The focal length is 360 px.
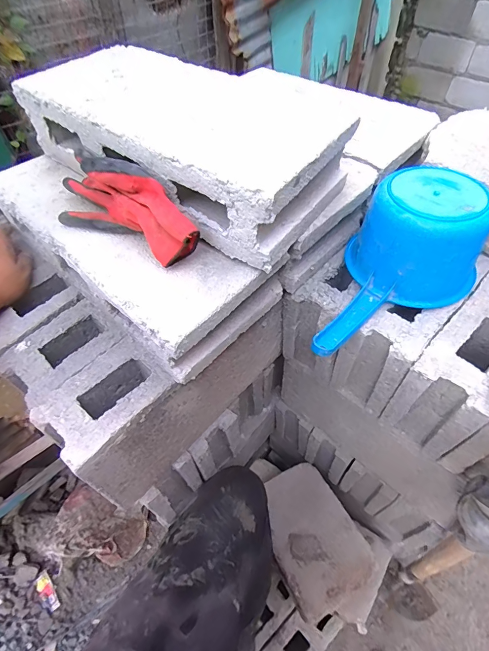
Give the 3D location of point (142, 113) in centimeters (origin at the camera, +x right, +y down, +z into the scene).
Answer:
(-11.1, -23.1, 39.4)

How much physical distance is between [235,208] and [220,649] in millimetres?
588

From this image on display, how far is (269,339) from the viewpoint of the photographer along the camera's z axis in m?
0.584

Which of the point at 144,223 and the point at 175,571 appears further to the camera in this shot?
the point at 175,571

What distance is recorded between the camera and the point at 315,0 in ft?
5.892

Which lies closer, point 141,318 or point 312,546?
point 141,318

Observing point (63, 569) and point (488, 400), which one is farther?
point (63, 569)

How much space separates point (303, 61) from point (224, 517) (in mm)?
2328

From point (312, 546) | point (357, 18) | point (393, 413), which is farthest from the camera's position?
point (357, 18)

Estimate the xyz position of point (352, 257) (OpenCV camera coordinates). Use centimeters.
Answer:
(15.5, -9.7, 51.5)

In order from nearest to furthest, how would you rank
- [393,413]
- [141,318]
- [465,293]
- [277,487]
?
[141,318] < [465,293] < [393,413] < [277,487]

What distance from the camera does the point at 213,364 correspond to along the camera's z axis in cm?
48.4

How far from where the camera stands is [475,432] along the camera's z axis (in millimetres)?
430

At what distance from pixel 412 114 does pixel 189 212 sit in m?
0.449

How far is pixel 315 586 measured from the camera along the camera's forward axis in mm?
749

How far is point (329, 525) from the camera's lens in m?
0.823

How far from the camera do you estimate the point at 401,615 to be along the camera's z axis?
1164 mm

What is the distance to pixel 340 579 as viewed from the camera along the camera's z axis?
759mm

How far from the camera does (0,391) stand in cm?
136.9

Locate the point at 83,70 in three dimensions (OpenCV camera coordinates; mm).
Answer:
(-206, -328, 464)

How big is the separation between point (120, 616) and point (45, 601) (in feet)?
2.969

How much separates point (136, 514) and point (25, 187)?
1216 mm

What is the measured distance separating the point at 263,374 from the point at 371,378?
195mm
